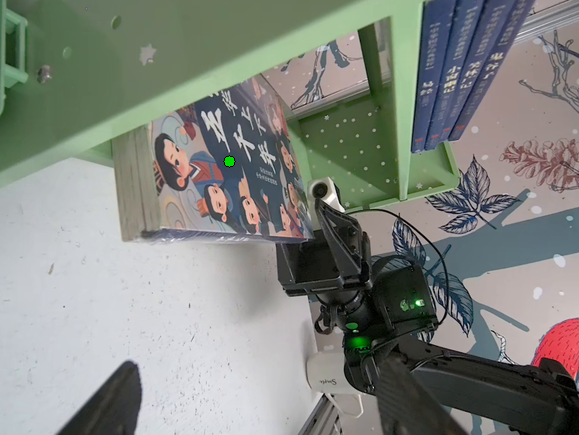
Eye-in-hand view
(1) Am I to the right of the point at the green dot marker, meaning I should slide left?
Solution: Yep
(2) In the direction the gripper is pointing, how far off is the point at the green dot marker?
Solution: 15.1 cm
